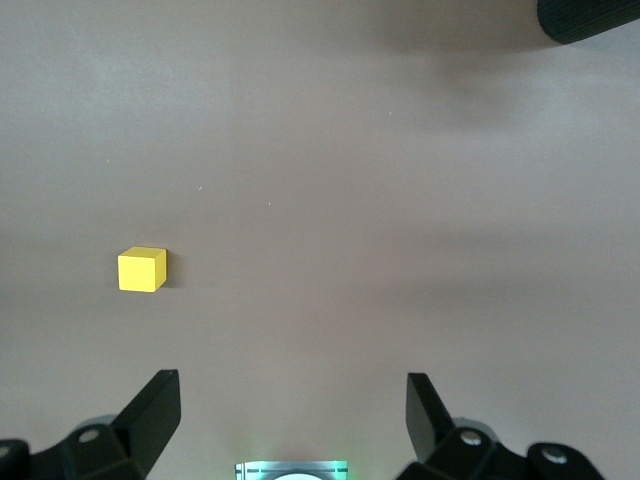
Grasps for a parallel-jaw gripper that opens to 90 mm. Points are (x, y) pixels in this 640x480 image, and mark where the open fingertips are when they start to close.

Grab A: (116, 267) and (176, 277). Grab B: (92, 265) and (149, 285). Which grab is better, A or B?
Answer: A

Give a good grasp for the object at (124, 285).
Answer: [[114, 268], [177, 266]]

